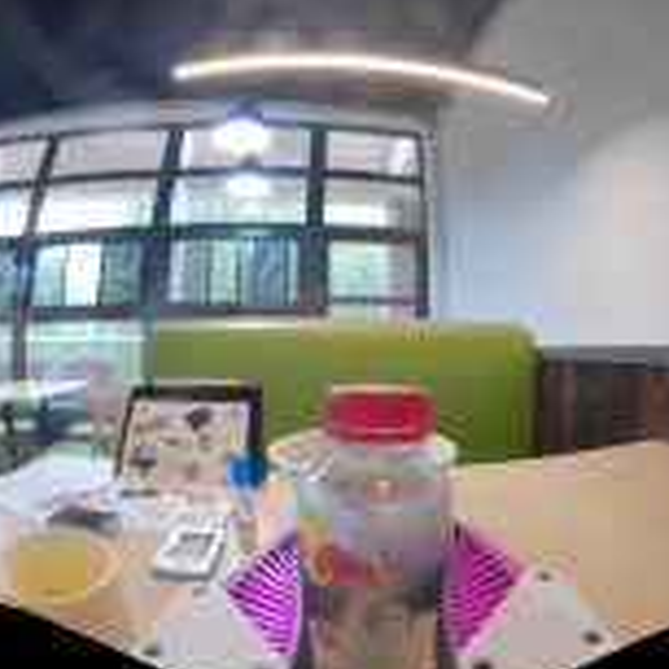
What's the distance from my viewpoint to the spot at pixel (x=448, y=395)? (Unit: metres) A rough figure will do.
Somewhere near 1.39 metres.
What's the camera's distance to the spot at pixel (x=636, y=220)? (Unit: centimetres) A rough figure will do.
Maybe 98 centimetres.
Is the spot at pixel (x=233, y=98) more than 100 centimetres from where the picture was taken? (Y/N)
Y.
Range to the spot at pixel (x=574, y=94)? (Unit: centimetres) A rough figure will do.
Approximately 118 centimetres.
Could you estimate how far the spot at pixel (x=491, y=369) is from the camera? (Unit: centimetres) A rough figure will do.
That's 144 centimetres.
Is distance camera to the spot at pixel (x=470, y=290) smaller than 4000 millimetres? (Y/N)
Y.
